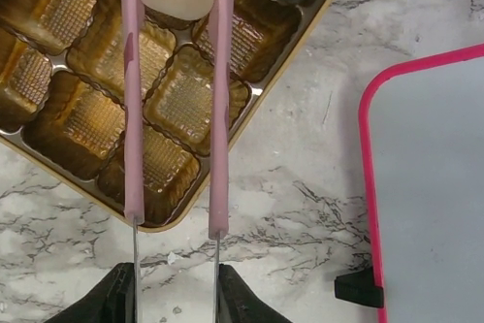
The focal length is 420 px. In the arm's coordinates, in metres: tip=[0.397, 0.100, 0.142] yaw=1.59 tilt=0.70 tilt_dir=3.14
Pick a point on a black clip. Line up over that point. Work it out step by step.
Black clip: at (359, 286)
Going straight down, the gripper lands at: (181, 215)
Error right in the image ≈ 0.108 m
Error up in the image ≈ -0.041 m
Image right, in the arm's axes = (cos(yaw), sin(yaw)) = (cos(1.59), sin(1.59)) = (-0.019, 1.000)
Image up, in the arm's axes = (-sin(yaw), cos(yaw)) = (-1.000, -0.019)
Move = error right × image right + error up × image up = 0.108 × (-0.019, 1.000) + (-0.041) × (-1.000, -0.019) = (0.039, 0.109) m
Goal = tip + move = (0.397, 0.100) + (0.039, 0.109) = (0.436, 0.209) m
Length of the move = √(0.039² + 0.109²) = 0.116 m
Lined up already (within 0.02 m)? 0.116 ≥ 0.02, so no
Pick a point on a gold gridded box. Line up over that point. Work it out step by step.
Gold gridded box: at (50, 90)
Going straight down, the gripper lands at: (181, 215)
Error right in the image ≈ -0.071 m
Error up in the image ≈ 0.075 m
Image right, in the arm's axes = (cos(yaw), sin(yaw)) = (cos(1.59), sin(1.59)) = (-0.019, 1.000)
Image up, in the arm's axes = (-sin(yaw), cos(yaw)) = (-1.000, -0.019)
Move = error right × image right + error up × image up = -0.071 × (-0.019, 1.000) + 0.075 × (-1.000, -0.019) = (-0.074, -0.072) m
Goal = tip + move = (0.397, 0.100) + (-0.074, -0.072) = (0.323, 0.028) m
Length of the move = √((-0.074)² + (-0.072)²) = 0.103 m
Lined up already (within 0.02 m)? 0.103 ≥ 0.02, so no
